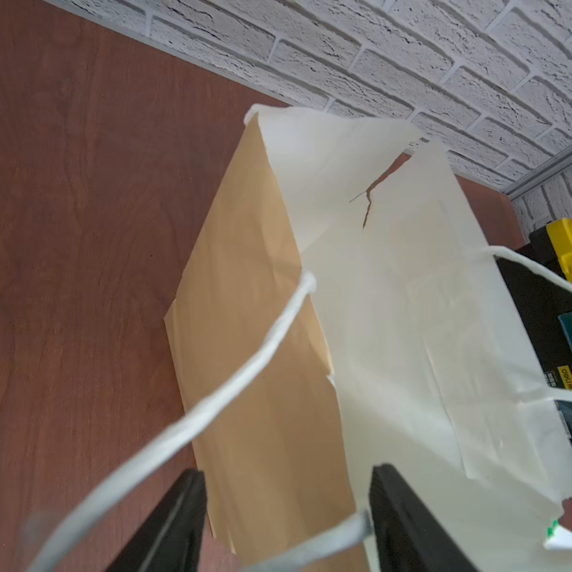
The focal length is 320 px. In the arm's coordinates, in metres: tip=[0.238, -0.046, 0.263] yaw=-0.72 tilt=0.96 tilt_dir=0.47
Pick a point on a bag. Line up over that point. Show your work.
Bag: at (439, 384)
Spot straight below the gripper: (165, 448)
Error right in the picture ≈ 0.138 m
Error up in the picture ≈ 0.038 m
Picture right, in the arm's axes = (cos(yaw), sin(yaw)) = (cos(-0.72), sin(-0.72)) = (0.752, -0.659)
Picture up, in the arm's axes = (-sin(yaw), cos(yaw)) = (0.659, 0.752)
Move = error right × picture right + error up × picture up = 0.138 × (0.752, -0.659) + 0.038 × (0.659, 0.752) = (0.129, -0.062) m
Target = tip + move = (0.238, -0.046) + (0.129, -0.062) = (0.367, -0.108) m
Length of the move = √(0.129² + (-0.062)²) = 0.143 m
Lined up before the move (within 0.02 m)? 0.143 ≥ 0.02, so no
